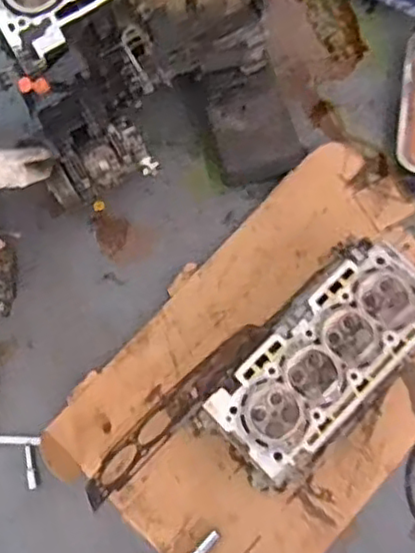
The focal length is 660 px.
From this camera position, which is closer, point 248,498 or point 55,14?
point 55,14

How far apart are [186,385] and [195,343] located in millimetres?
86

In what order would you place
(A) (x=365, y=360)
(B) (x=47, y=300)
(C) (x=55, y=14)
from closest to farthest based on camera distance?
(C) (x=55, y=14)
(A) (x=365, y=360)
(B) (x=47, y=300)

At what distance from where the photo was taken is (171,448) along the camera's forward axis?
1272mm

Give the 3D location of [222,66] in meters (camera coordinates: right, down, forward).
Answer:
(0.030, -0.438, 1.368)

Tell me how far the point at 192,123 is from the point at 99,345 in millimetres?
503

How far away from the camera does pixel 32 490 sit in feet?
4.070

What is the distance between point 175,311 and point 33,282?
0.997 ft

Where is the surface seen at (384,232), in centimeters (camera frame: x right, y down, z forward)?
(35.8, -9.3, 140.1)

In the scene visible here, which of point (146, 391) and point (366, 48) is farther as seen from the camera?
point (366, 48)

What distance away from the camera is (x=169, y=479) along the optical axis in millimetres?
1268

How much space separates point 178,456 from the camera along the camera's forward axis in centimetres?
127.2

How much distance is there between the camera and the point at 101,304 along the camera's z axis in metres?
1.355

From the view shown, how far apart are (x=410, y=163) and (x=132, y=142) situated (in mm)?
600

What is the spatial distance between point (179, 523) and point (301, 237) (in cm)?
62.0

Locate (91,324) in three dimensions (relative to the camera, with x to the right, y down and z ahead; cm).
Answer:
(-23.8, 9.8, 133.9)

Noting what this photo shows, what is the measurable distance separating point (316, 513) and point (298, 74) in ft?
3.032

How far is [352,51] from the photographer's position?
1561mm

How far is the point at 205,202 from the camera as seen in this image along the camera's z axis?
140.8cm

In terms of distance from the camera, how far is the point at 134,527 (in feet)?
4.112

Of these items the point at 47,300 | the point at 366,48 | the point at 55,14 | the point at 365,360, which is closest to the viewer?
the point at 55,14

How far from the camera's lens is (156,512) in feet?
4.136

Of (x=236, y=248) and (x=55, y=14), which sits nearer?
(x=55, y=14)
